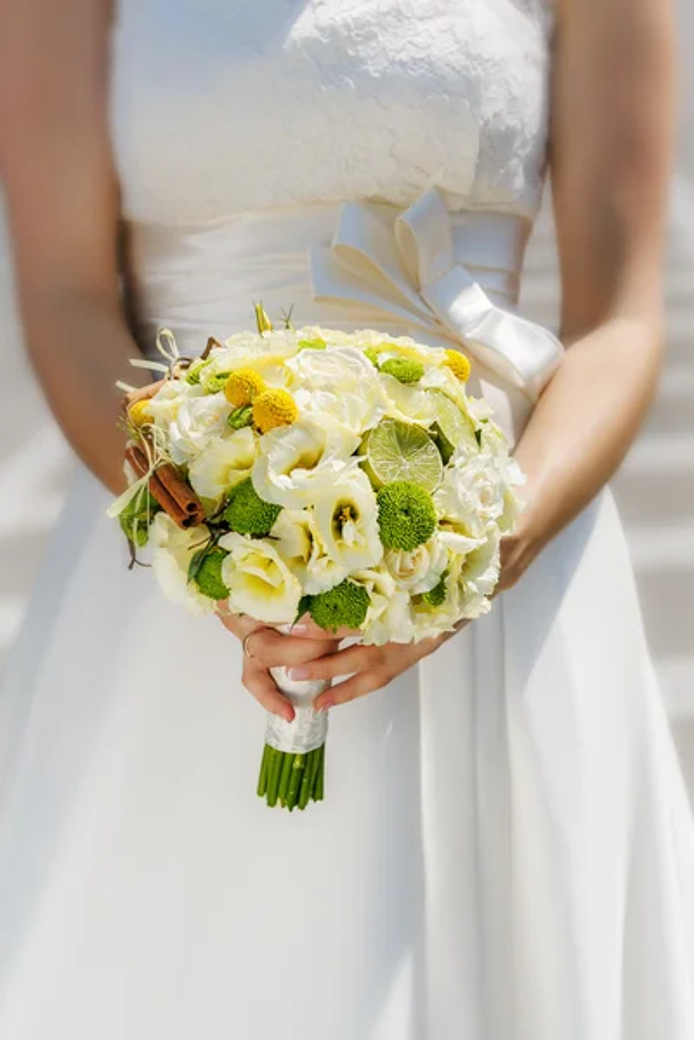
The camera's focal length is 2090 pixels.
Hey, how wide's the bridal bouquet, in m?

About 0.24 m

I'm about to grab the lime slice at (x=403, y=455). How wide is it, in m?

About 0.05 m

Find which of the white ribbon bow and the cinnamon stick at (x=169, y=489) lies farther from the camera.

The white ribbon bow

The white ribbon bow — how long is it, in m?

About 0.20 m

